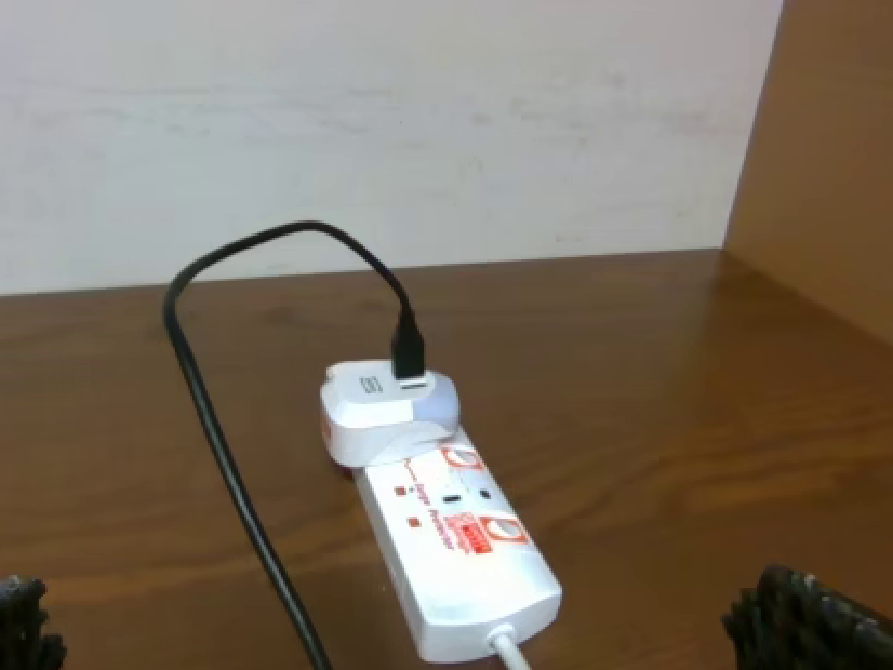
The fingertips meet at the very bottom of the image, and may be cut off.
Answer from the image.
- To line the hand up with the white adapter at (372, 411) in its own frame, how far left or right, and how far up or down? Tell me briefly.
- Go 0.3 centimeters to the left and 8.5 centimeters down.
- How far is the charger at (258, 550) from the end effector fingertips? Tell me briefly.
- 24.1 centimeters, roughly.
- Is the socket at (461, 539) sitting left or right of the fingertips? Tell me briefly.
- Right for the socket at (461, 539).
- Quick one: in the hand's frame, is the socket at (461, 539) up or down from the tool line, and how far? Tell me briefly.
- The gripper should go 11.5 centimeters down.
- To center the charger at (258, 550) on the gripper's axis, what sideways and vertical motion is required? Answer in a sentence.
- The gripper should go 5.6 centimeters to the left and 13.3 centimeters down.
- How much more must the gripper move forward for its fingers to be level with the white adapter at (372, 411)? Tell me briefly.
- Roughly 24.1 centimeters.
